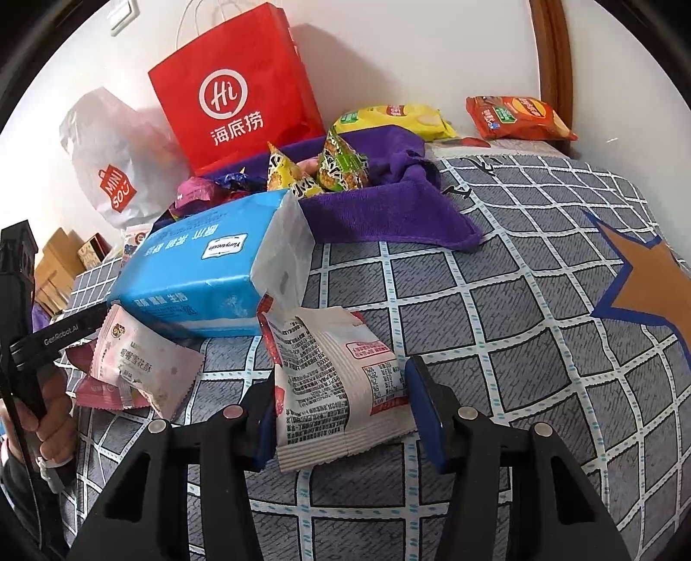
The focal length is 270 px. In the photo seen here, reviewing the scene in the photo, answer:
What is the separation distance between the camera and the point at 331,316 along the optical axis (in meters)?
0.118

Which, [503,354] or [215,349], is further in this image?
[215,349]

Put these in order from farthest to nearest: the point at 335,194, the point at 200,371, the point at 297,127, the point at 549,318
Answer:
the point at 297,127 → the point at 335,194 → the point at 200,371 → the point at 549,318

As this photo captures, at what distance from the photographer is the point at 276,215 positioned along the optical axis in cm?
14.3

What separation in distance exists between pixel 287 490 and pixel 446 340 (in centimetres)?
10.3

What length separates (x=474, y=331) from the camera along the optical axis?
0.126 metres

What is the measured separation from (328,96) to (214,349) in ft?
1.466

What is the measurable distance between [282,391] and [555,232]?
0.210 meters

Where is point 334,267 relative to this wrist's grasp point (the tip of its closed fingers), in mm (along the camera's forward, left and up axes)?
(54, 12, 54)

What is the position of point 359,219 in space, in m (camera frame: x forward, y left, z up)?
(0.185, -0.006, 0.053)

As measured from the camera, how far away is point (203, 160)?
0.359 metres

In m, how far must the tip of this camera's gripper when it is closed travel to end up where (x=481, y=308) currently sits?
0.076

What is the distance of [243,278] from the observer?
11.4 cm

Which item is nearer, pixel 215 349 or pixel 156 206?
pixel 215 349

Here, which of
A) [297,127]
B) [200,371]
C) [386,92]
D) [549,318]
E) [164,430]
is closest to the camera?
[164,430]

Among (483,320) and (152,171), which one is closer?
(483,320)

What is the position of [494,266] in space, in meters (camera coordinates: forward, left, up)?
(0.148, -0.090, 0.017)

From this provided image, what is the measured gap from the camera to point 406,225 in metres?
0.178

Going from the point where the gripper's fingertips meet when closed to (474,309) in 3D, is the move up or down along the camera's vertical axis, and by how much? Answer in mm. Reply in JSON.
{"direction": "up", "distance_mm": 28}

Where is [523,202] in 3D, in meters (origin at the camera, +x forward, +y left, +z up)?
(0.188, -0.151, 0.080)

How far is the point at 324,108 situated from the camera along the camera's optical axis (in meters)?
0.393

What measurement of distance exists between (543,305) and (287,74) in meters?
0.386

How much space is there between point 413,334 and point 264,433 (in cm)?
9.0

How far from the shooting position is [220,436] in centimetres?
6.1

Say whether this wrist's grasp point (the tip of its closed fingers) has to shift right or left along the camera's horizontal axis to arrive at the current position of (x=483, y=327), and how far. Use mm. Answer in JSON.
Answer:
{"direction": "right", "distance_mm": 68}

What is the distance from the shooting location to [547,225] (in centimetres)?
16.3

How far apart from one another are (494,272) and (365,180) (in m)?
0.139
